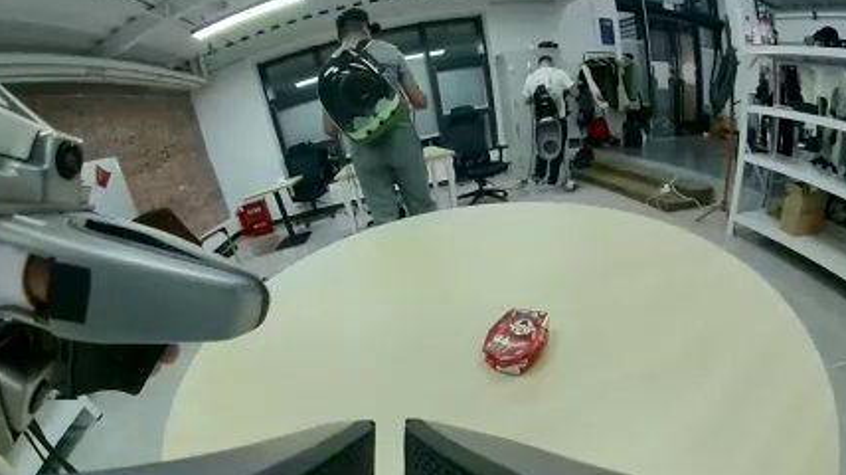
Grasp planning: width of the wrapper? Roughly is fine.
Answer:
~7 cm
Please tell me the depth of the wrapper as seen from the camera. Roughly is fine.
Answer:
~34 cm
